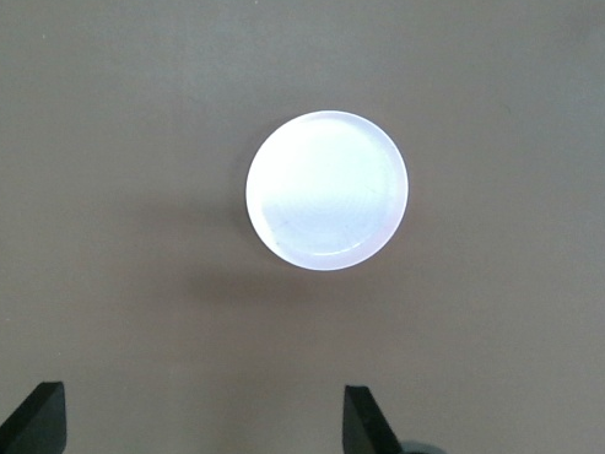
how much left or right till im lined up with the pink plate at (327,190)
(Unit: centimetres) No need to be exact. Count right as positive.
+12
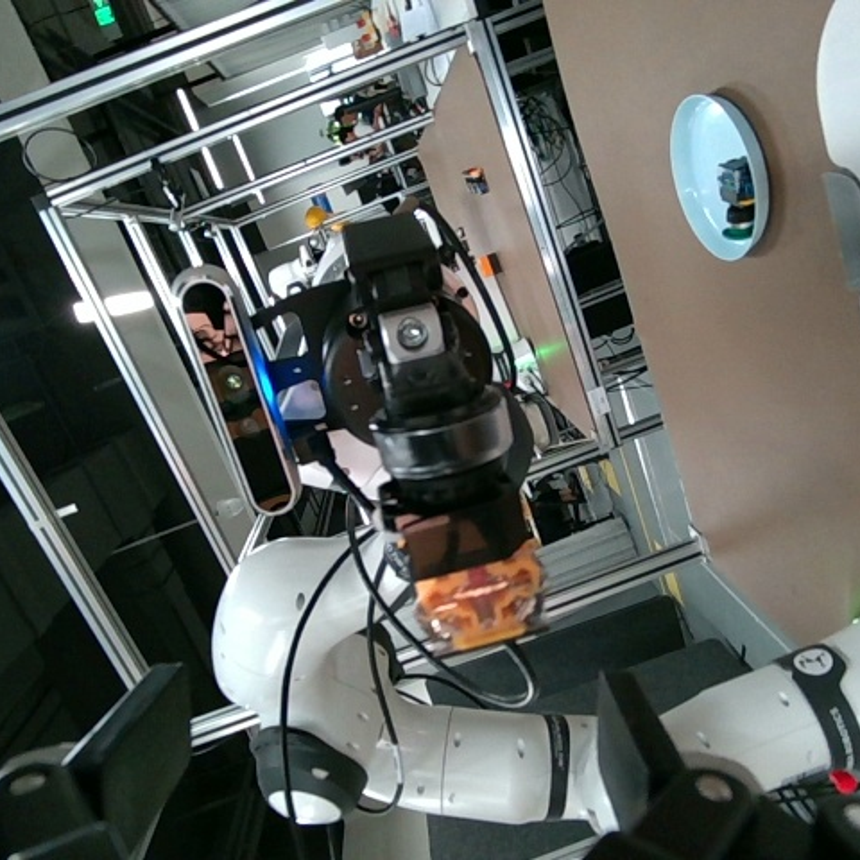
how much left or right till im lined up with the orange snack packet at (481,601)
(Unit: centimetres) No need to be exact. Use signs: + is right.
+2
